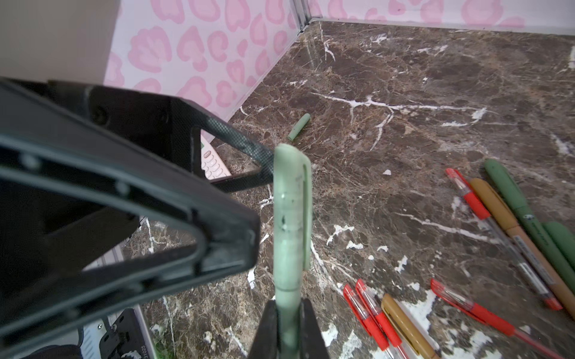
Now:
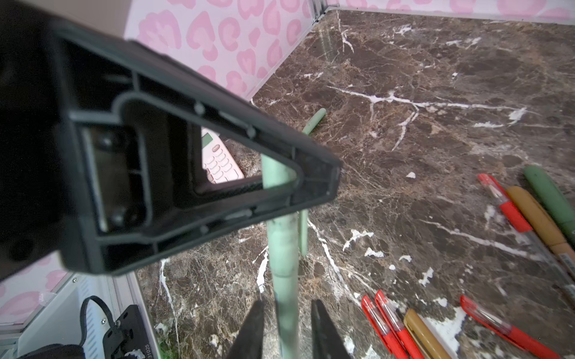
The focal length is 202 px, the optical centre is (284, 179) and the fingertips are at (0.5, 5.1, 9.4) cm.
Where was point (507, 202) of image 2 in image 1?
[469, 193]
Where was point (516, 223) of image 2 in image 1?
[478, 211]
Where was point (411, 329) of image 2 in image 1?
[387, 312]
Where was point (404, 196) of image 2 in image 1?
[381, 191]
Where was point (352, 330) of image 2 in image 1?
[335, 317]
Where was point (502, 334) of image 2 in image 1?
[467, 311]
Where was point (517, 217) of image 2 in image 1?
[479, 206]
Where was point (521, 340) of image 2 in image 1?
[482, 315]
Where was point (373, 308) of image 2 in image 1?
[354, 296]
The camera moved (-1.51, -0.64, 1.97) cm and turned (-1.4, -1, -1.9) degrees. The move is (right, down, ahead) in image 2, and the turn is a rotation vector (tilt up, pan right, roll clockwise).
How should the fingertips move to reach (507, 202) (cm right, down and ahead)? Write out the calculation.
In image 1: (469, 193)
Lens distortion: small
Without the rotation = (469, 193) rotated by (1.4, 1, 1.9) degrees = (475, 195)
Shift in x = 475 - 507 = -32 px
Pixels from centre = 475 - 284 = 191 px
Depth = (focal length * move right - pixels from centre * move ahead) / shift = (202 * (-1.51) - 191 * 1.97) / (-32) = (-305.02 - 376.27) / (-32) = -681.29 / (-32) = 21.3 cm
Right of the camera ~ 23.6 cm
Down from the camera ~ 2.3 cm
Offset = (right, down, depth) - fingertips = (23.6, 2.3, 21.3) - (0.5, 5.1, 9.4) = (23.1, -2.8, 11.9) cm
Between the fingers? no
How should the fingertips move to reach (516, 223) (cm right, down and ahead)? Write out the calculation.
In image 1: (478, 211)
Lens distortion: small
Without the rotation = (478, 211) rotated by (1.4, 1, 1.9) degrees = (483, 213)
Shift in x = 483 - 516 = -33 px
Pixels from centre = 483 - 284 = 199 px
Depth = (focal length * move right - pixels from centre * move ahead) / shift = (202 * (-1.51) - 199 * 1.97) / (-33) = (-305.02 - 392.03) / (-33) = -697.05 / (-33) = 21.1 cm
Right of the camera ~ 24.3 cm
Down from the camera ~ 4.2 cm
Offset = (right, down, depth) - fingertips = (24.3, 4.2, 21.1) - (0.5, 5.1, 9.4) = (23.8, -0.9, 11.7) cm
Between the fingers? no
